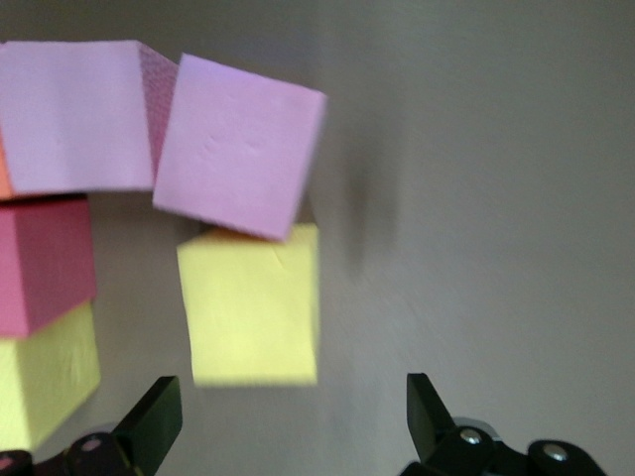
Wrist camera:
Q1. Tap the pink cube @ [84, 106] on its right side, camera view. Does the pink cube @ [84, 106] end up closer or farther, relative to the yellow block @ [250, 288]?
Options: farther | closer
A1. farther

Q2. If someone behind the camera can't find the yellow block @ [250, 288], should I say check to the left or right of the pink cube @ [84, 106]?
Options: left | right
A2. right

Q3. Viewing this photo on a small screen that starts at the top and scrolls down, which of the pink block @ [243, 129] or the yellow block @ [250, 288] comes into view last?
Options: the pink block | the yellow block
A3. the yellow block

